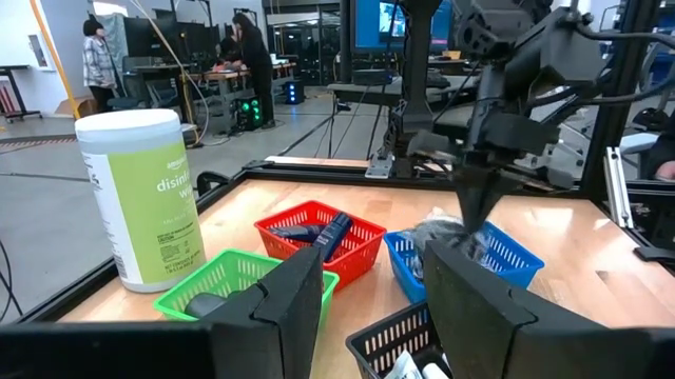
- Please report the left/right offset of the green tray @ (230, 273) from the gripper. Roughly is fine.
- left 15 cm
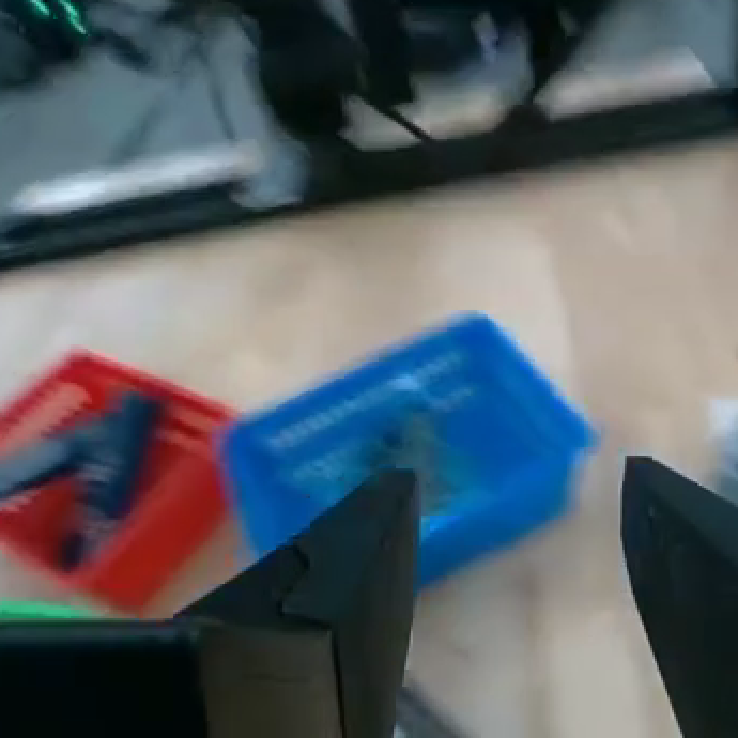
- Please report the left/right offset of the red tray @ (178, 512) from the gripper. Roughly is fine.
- left 16 cm
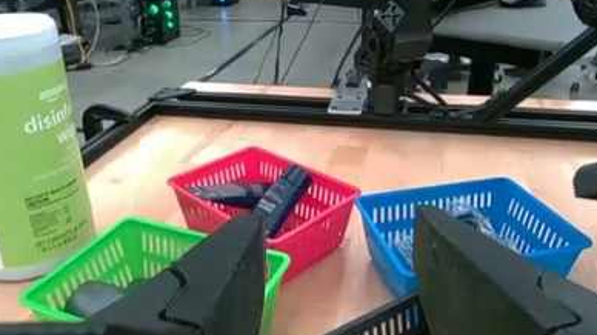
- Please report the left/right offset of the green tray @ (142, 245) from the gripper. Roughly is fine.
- left 14 cm
